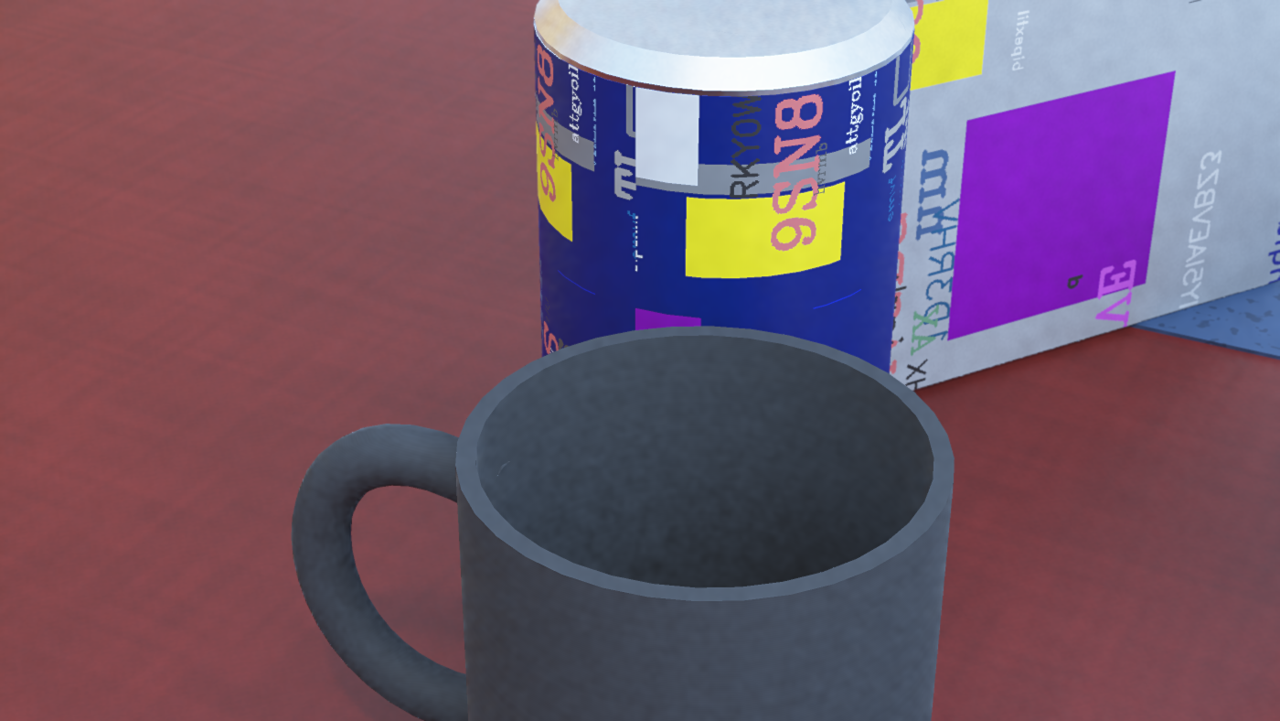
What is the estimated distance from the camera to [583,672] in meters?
0.295

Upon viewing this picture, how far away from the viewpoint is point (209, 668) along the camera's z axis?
40.1 centimetres

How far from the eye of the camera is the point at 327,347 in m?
0.504

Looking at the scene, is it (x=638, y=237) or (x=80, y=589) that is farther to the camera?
(x=80, y=589)

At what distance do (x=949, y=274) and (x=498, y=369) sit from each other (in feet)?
0.349

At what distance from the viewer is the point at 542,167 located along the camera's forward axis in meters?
0.375

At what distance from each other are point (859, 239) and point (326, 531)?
0.103 meters

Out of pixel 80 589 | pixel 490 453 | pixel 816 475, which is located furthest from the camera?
pixel 80 589

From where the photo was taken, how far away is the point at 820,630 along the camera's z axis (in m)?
0.290

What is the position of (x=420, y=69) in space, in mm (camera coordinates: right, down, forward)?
(-67, -89, 647)

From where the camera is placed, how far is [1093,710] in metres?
0.391

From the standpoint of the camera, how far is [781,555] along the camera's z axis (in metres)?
0.363

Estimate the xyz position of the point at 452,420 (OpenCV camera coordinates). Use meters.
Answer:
(-0.042, 0.013, 0.476)

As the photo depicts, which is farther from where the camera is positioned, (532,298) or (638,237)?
(532,298)

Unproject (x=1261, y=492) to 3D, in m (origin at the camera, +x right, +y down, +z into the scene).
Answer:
(0.132, 0.028, 0.452)

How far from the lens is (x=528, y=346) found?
50.4 cm

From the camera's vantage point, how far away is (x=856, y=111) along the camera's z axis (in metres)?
0.351

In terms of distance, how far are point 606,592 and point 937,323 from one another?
0.209 metres

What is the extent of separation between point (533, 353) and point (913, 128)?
10.9 centimetres

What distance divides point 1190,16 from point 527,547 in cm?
24.8

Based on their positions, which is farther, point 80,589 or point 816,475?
point 80,589

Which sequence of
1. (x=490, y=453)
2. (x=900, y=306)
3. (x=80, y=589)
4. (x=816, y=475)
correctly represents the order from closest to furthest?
1. (x=490, y=453)
2. (x=816, y=475)
3. (x=80, y=589)
4. (x=900, y=306)

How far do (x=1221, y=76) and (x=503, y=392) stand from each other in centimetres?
23.1
